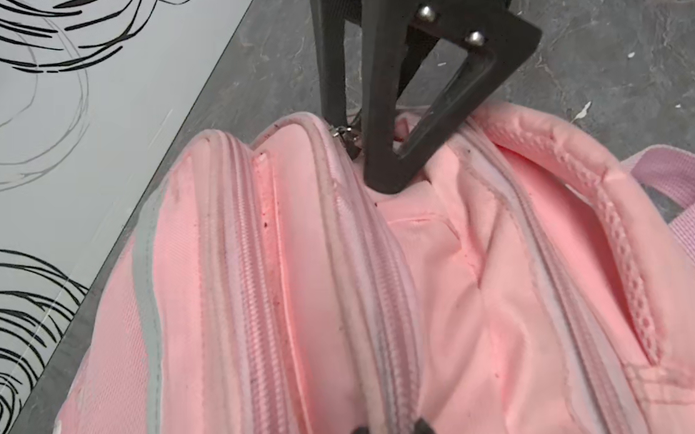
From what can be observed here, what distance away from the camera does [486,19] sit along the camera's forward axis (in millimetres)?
158

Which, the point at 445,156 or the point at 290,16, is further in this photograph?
the point at 290,16

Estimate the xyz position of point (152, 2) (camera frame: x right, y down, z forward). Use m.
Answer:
(-0.267, -0.280, 0.672)

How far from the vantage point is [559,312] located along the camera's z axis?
4.86 inches

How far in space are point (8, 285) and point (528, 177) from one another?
0.595 meters

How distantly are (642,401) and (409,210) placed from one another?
0.085 meters

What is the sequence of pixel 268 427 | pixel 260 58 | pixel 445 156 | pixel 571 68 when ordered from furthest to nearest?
pixel 260 58 > pixel 571 68 > pixel 445 156 > pixel 268 427

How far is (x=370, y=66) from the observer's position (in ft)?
0.531

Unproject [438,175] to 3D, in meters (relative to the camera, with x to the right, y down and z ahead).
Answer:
(0.035, -0.015, 0.178)

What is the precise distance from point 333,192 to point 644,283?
88 mm

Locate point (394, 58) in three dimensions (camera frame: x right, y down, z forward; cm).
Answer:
(1.7, -5.1, 15.9)

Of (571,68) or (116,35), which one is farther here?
(116,35)

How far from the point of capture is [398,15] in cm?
15.2

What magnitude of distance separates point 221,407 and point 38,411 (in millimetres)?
512

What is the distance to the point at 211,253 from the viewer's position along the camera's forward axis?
129 millimetres

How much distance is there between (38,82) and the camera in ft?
1.895

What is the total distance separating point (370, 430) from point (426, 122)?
112 millimetres

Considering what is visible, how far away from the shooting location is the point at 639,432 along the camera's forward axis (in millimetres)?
107

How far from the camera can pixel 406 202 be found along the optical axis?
0.565 ft

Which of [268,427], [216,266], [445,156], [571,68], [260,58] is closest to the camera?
[268,427]

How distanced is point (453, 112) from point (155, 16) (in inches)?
24.78

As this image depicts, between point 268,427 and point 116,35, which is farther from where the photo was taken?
point 116,35

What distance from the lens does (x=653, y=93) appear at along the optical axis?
0.306 m
